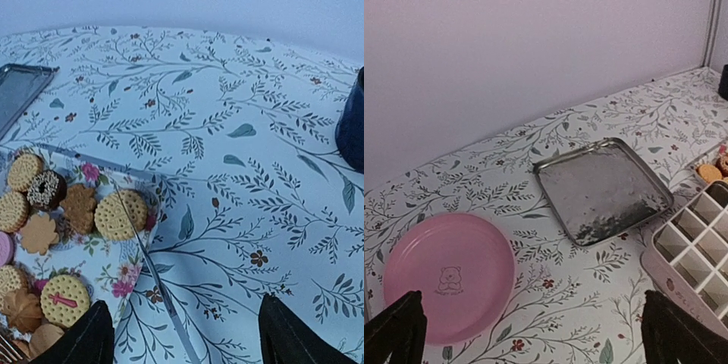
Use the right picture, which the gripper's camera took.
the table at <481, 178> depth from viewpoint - 18.0 in
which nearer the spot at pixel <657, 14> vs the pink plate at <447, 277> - The pink plate at <447, 277>
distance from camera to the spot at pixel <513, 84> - 19.3 in
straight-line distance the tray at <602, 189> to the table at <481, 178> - 8.4 in
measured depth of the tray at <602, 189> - 16.3 in
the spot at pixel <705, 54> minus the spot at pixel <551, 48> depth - 10.3 in
